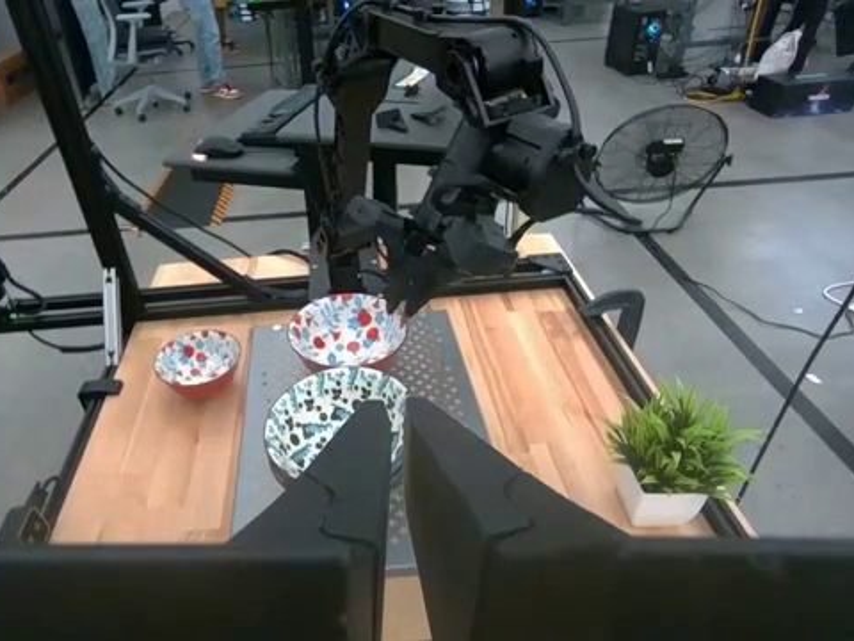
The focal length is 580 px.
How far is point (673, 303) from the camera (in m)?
2.292
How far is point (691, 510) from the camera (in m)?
0.579
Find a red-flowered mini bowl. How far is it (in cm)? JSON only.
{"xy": [198, 357], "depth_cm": 84.4}
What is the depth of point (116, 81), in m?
4.751
